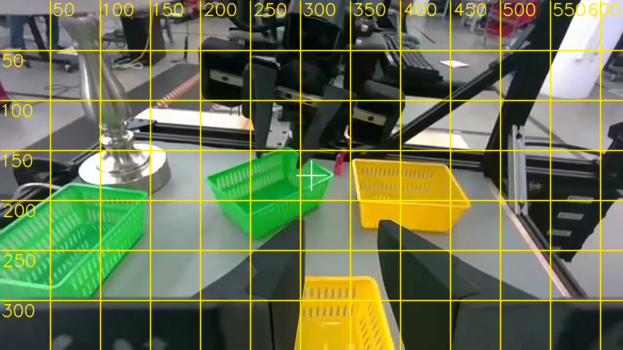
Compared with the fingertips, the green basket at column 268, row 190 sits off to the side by 8.7 centimeters to the left.
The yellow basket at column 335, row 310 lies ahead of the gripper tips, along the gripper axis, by 15.4 centimeters.
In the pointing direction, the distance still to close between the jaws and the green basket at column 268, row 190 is 38.3 centimeters.
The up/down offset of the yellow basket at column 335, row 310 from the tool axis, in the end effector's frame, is 17.7 centimeters down.
